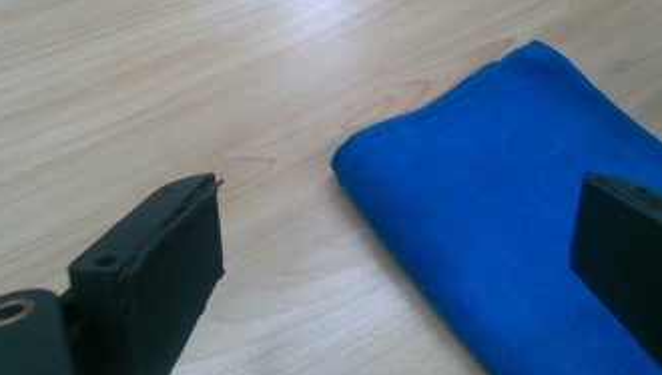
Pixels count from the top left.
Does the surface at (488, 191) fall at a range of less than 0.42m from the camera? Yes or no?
Yes.

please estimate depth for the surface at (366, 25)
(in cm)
26.0cm.

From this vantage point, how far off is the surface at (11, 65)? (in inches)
8.9in.

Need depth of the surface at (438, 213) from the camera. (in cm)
19.1cm.

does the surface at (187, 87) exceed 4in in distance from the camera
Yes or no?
Yes.

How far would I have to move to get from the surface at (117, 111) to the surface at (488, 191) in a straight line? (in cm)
18.3cm.

